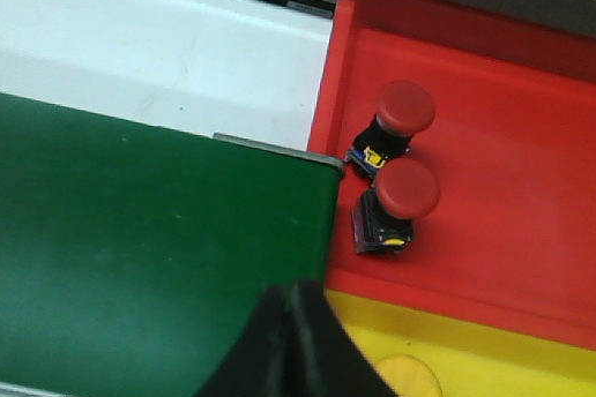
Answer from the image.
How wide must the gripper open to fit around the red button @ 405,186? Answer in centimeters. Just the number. 3.5
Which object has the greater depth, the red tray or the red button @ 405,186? red tray
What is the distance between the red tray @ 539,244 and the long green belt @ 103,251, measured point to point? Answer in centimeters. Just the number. 29.4
